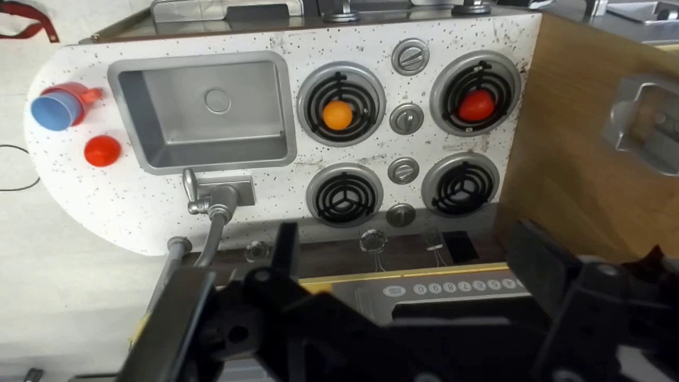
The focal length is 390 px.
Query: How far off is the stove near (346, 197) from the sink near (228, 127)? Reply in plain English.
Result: The real-world distance between the sink and the stove is approximately 9 in.
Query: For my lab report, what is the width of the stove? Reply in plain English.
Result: The real-world width of the stove is close to 5 in.
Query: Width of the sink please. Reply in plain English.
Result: The real-world width of the sink is close to 10 in.
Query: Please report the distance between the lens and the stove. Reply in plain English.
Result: Seen from the camera, the stove lies at a depth of 26 in.
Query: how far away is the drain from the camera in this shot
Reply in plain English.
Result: The z-distance from the camera to the drain is 25 in.
